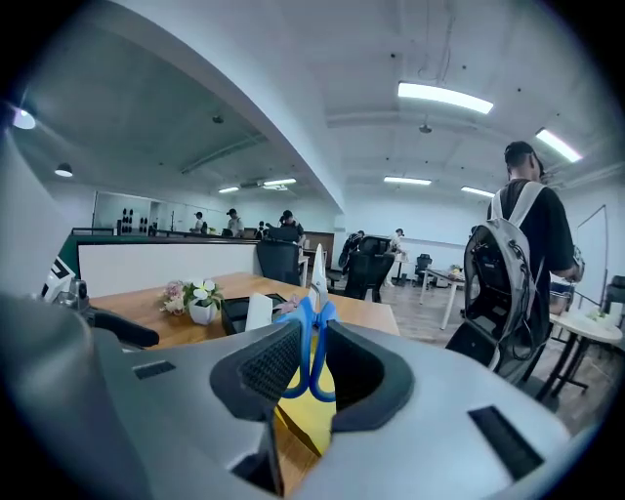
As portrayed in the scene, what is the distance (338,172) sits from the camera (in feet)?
11.865

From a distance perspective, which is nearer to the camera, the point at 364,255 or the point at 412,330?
the point at 364,255

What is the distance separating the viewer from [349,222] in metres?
4.752

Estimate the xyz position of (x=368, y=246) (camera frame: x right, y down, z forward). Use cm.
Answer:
(49.6, -2.5, 128.8)

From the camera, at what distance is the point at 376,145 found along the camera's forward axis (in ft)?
9.417

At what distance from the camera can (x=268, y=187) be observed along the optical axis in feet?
15.728

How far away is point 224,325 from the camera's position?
372mm

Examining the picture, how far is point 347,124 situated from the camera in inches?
91.69

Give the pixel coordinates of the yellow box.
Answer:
[296,419]

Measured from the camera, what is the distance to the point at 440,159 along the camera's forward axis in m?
2.665

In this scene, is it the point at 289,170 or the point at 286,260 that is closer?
the point at 286,260

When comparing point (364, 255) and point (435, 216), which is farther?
point (435, 216)

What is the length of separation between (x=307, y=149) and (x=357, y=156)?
2291mm

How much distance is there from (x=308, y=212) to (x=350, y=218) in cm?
150.6

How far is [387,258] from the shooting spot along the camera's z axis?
4.325ft

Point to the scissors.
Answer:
[313,337]

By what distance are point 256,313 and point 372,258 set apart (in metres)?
1.183

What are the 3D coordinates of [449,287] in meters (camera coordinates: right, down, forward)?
(4.238, 1.192, 3.568)

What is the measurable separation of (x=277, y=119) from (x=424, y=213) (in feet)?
15.409
